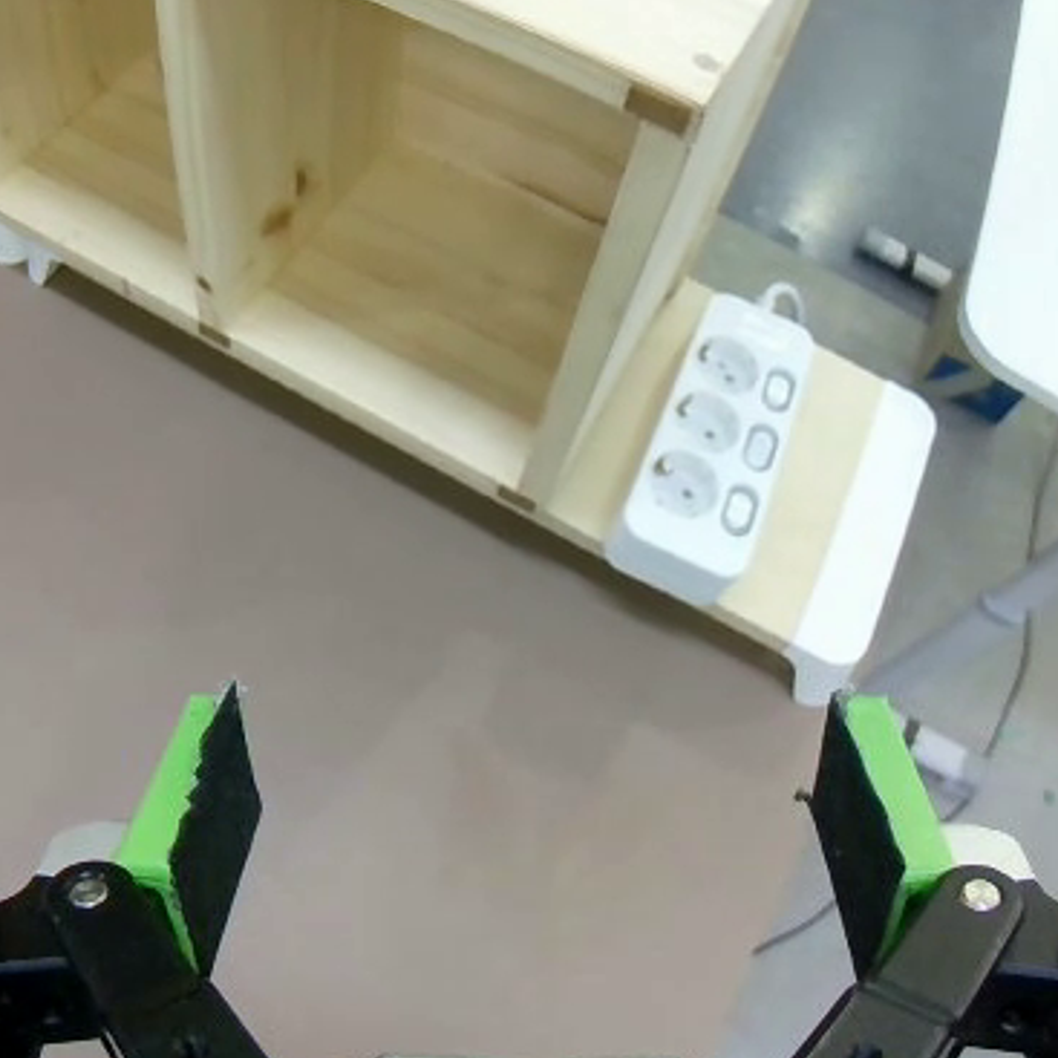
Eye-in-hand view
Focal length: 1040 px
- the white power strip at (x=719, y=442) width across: 6.9 cm.
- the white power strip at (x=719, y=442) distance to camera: 54.3 cm.
